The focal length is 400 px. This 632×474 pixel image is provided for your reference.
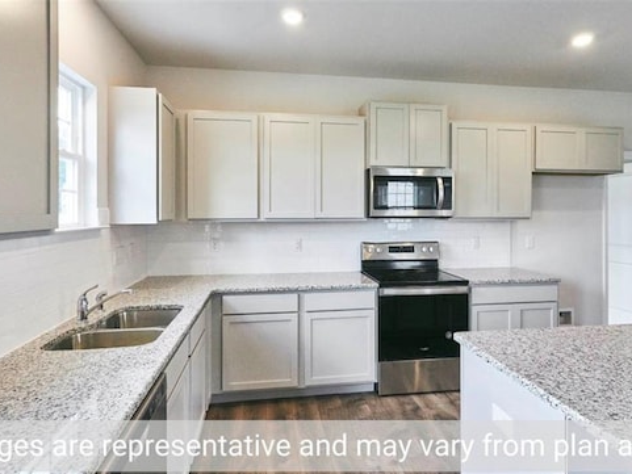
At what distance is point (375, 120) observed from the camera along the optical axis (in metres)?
3.19

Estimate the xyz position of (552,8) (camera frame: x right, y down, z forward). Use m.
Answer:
(1.41, -1.36, 2.35)

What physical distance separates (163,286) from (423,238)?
7.21 feet

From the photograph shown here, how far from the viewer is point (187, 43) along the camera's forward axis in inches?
115

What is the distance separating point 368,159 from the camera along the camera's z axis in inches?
126

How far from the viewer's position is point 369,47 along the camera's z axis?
2.94 metres

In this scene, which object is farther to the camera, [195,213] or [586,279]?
[586,279]

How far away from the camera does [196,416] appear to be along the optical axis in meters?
2.23

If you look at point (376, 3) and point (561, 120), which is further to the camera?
point (561, 120)

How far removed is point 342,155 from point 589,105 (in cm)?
256

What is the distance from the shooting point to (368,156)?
10.5 feet

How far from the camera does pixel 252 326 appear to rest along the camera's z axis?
9.41ft

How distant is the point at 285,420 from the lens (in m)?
2.69

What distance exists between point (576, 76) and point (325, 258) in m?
2.70

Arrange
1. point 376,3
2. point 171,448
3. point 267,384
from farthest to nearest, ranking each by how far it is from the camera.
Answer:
point 267,384, point 376,3, point 171,448

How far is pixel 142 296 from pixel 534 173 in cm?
343

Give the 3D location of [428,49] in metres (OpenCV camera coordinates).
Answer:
(0.84, -1.39, 2.95)

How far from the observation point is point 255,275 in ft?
11.2

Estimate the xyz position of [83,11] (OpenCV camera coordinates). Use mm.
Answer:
(-1241, -1209, 2201)

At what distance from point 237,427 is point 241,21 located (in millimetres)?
2597

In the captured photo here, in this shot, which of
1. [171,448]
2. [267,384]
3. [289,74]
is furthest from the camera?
[289,74]

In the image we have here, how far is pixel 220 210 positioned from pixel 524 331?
2.24 m

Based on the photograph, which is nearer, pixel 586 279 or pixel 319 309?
pixel 319 309
